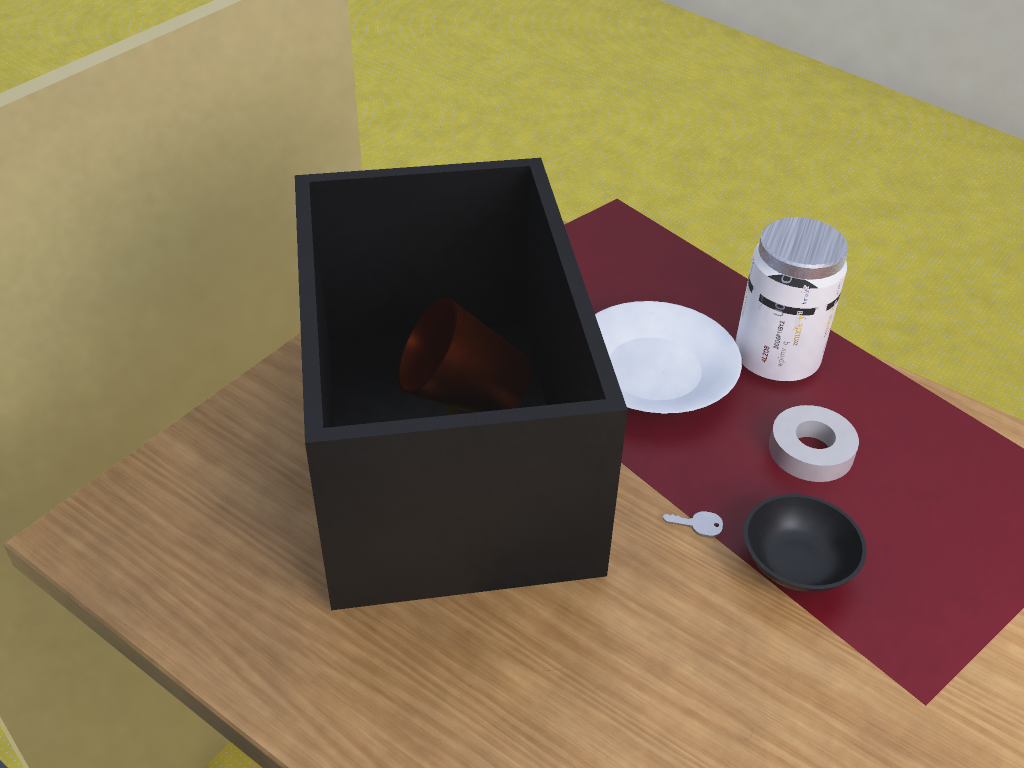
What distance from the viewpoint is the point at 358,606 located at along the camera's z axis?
0.785 meters

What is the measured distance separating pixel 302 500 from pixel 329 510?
0.503 ft

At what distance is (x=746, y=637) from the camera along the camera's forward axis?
0.773 meters

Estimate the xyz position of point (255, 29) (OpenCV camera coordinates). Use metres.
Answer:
(-0.252, -0.349, 1.090)

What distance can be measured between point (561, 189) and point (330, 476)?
2.135 metres

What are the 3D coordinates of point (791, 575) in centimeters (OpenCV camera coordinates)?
(20.4, 14.0, 80.8)

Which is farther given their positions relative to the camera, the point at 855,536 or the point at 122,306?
the point at 122,306

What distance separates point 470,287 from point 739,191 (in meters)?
1.915

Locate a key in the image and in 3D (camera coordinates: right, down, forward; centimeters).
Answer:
[699, 523], at (14.3, 10.6, 84.4)

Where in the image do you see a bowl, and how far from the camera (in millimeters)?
(804, 542), 831 millimeters

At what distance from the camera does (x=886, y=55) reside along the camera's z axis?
3.113 m

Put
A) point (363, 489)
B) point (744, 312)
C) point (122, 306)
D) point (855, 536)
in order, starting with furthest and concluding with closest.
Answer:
point (122, 306)
point (744, 312)
point (855, 536)
point (363, 489)

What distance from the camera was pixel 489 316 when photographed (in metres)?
1.001

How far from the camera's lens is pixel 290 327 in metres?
1.336

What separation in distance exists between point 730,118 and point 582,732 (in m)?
2.545

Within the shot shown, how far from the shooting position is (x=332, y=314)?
971 millimetres

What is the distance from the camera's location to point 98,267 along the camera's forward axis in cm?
105.7

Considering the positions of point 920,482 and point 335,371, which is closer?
point 920,482

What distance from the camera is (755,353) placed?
3.127ft
